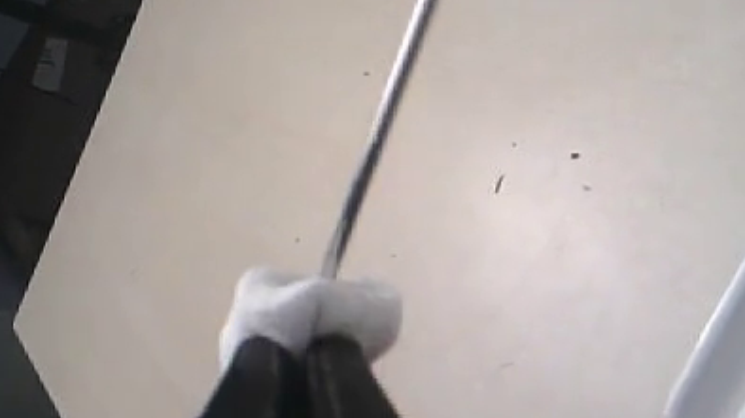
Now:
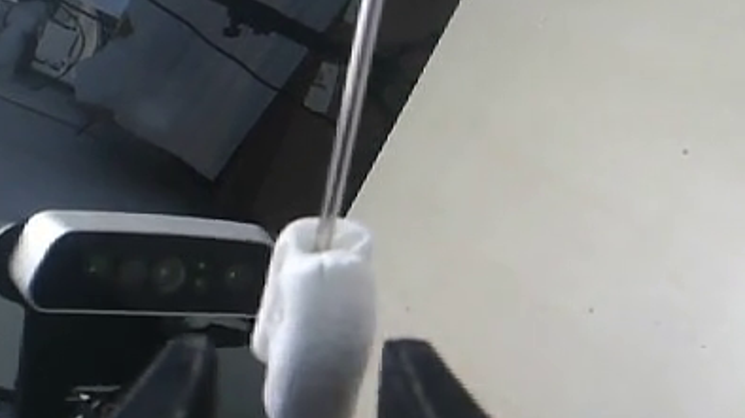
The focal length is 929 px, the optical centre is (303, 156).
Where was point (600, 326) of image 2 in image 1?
[305, 255]
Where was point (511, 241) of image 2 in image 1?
[222, 186]
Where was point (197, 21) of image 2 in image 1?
out of view
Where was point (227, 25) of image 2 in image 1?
out of view
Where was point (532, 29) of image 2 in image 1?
out of view
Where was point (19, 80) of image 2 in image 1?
out of view
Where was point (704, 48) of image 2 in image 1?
out of view
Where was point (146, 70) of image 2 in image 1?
out of view
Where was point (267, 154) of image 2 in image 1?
out of view
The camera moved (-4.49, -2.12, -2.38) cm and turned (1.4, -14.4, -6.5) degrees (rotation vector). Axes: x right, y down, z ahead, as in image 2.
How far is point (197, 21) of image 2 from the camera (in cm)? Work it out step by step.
Match in image 1: out of view, so can't triangulate
Depth by eye ≈ 197.0 cm
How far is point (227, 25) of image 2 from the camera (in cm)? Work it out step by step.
Match in image 1: out of view, so can't triangulate
Depth by eye ≈ 193.9 cm
